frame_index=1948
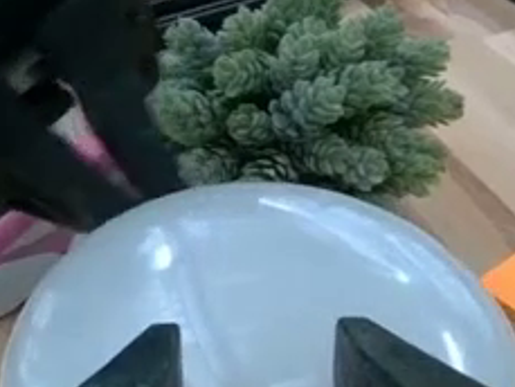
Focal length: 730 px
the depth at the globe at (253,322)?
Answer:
Looks like 14.0 cm.
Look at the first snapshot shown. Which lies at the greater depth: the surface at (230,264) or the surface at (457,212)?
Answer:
The surface at (457,212) sits farther back.
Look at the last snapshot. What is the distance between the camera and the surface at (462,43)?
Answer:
Maybe 55.5 cm.
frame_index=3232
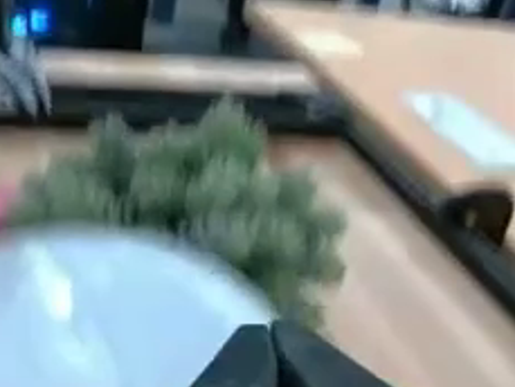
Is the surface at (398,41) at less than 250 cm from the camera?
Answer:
Yep
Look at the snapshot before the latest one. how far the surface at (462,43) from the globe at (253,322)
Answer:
Roughly 46.0 cm in a straight line.
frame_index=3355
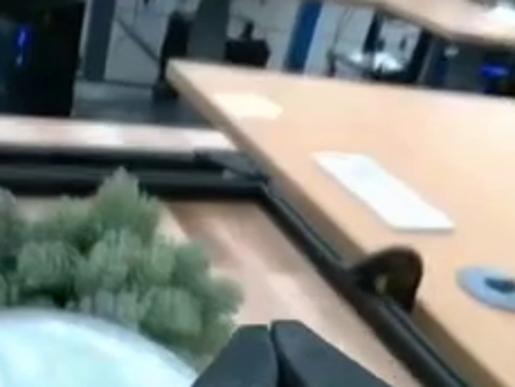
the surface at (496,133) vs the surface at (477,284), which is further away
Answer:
It's the surface at (496,133).
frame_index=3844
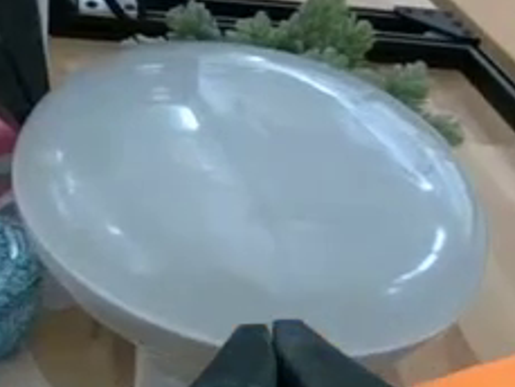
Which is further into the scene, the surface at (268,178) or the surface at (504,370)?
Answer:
The surface at (504,370) is further away.
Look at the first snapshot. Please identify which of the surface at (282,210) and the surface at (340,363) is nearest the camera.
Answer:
The nearer one is the surface at (340,363).
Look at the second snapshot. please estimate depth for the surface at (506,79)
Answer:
About 102.2 cm.
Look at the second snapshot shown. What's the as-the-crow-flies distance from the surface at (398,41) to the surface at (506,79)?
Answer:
About 15.9 cm, straight-line.
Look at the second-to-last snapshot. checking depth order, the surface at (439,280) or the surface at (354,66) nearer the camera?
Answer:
I'd say the surface at (439,280).
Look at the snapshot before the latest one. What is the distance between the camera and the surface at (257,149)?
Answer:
The camera is 85.2 cm from the surface at (257,149).
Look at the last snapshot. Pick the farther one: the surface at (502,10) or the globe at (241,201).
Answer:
I think the surface at (502,10).
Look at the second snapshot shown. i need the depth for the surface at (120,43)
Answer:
249.7 cm from the camera.
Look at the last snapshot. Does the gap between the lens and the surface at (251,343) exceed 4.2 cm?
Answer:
Yep
